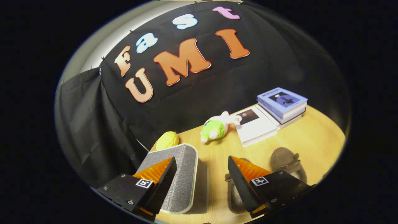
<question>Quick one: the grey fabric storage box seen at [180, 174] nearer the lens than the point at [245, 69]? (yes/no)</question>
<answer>yes</answer>
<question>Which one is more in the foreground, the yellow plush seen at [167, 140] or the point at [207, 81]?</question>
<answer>the yellow plush seen at [167, 140]</answer>
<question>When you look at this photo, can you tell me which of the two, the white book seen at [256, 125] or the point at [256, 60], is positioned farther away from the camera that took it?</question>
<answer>the point at [256, 60]</answer>
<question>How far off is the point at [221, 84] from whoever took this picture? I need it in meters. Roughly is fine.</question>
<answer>about 0.68 m</answer>
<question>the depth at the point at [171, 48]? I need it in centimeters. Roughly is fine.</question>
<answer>about 58 cm</answer>
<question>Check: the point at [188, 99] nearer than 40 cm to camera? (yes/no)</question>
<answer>no</answer>
